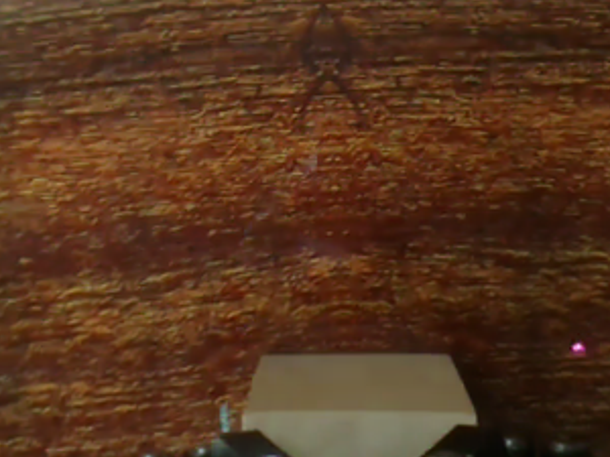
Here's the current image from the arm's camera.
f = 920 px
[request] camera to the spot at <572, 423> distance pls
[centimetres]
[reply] about 29.1 cm
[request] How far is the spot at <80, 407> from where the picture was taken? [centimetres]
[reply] about 29.1 cm
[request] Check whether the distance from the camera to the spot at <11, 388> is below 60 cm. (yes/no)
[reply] yes
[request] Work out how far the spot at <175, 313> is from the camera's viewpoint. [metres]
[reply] about 0.289 m
